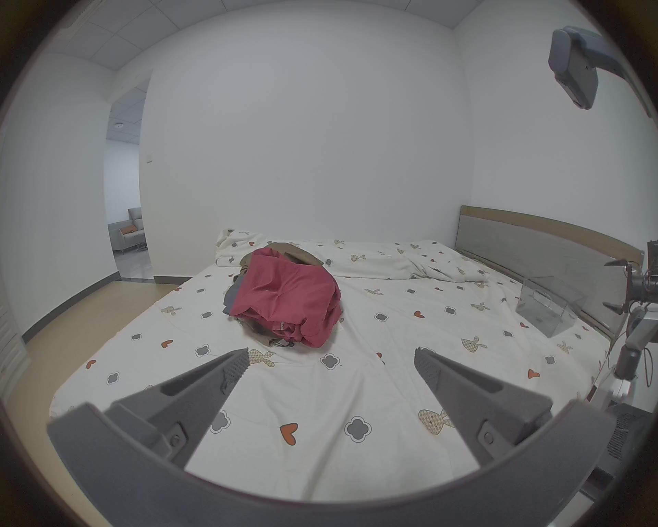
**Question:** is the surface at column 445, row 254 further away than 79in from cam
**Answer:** No.

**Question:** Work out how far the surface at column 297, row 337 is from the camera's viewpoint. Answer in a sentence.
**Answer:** The range from the camera to the surface at column 297, row 337 is 15.4in.

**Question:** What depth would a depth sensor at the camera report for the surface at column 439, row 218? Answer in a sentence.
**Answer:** Seen from the camera, the surface at column 439, row 218 lies at a depth of 54.5in.

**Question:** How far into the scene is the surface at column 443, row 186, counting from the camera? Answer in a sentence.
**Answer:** The depth of the surface at column 443, row 186 is 51.2in.

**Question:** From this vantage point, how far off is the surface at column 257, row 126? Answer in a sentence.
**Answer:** The surface at column 257, row 126 has a depth from the camera of 42.6in.

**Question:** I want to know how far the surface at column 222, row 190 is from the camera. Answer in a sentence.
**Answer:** Measured from the camera, the surface at column 222, row 190 is 47.9in away.

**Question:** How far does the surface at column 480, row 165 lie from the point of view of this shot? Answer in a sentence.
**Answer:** The surface at column 480, row 165 lies at roughly 45.7in from the camera.

